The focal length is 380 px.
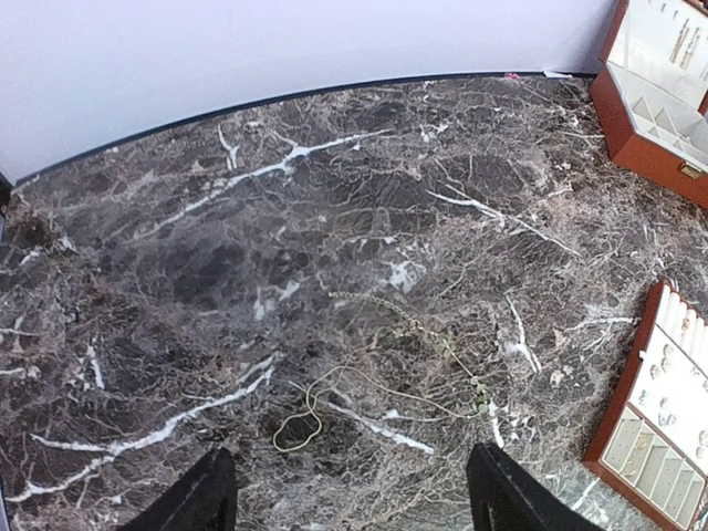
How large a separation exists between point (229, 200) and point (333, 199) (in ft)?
0.314

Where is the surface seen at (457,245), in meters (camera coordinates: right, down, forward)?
(0.100, -0.019, 0.327)

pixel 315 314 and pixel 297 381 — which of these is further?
pixel 315 314

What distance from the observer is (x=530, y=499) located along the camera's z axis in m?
0.061

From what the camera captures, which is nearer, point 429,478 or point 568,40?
point 429,478

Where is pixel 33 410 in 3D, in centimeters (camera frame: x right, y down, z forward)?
(-26.6, 12.3, 23.2)

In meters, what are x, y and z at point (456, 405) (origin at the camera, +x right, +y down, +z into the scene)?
(0.083, 0.104, 0.263)

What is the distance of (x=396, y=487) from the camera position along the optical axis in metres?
0.235

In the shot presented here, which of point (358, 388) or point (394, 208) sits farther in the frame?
point (394, 208)

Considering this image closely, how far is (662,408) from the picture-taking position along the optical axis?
238 millimetres

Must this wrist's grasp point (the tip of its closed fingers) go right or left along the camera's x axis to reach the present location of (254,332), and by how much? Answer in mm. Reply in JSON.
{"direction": "left", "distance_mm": 71}

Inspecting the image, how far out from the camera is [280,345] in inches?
10.95

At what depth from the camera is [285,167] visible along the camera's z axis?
14.02 inches

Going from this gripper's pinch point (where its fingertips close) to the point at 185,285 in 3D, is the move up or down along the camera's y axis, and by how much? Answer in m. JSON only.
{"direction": "up", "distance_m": 0.038}

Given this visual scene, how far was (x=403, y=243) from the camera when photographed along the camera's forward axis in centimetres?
32.4

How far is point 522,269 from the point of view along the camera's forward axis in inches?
12.60

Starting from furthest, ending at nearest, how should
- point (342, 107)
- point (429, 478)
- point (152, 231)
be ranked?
point (342, 107) → point (152, 231) → point (429, 478)

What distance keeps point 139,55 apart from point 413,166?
0.309 metres

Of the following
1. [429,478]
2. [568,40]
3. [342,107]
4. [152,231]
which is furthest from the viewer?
[568,40]

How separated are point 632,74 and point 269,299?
62.2 cm

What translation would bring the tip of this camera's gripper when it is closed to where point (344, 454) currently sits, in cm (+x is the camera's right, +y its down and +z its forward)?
(-0.3, 7.7, 15.2)

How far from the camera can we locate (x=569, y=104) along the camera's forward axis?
451 mm

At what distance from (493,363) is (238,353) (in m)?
0.199

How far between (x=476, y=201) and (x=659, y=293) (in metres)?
0.222

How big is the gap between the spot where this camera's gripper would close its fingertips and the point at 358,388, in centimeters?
17.8

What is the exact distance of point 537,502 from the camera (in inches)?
2.36

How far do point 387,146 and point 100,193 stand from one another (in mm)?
305
